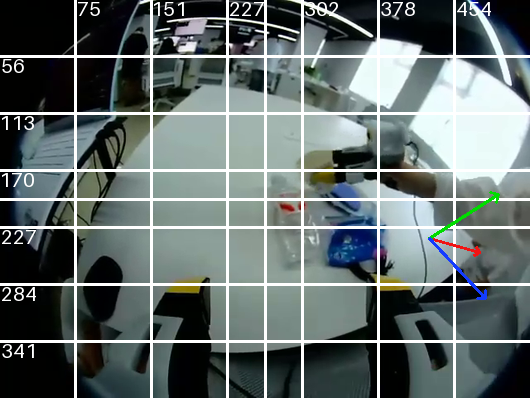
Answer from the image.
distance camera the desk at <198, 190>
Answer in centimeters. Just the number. 31.5
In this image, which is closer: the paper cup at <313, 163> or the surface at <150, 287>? surface at <150, 287>
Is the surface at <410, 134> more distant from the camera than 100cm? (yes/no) yes
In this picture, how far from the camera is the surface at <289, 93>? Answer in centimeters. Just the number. 263.9
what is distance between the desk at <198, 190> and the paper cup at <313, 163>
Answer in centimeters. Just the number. 22.9
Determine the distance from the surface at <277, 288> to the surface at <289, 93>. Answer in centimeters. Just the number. 316.2
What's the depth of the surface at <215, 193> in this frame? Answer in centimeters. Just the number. 32.4
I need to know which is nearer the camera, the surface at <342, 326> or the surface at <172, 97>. surface at <342, 326>
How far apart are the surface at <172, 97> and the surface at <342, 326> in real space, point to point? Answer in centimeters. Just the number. 343.9
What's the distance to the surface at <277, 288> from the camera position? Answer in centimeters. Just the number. 24.2
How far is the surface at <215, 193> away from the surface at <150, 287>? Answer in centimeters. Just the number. 21.0
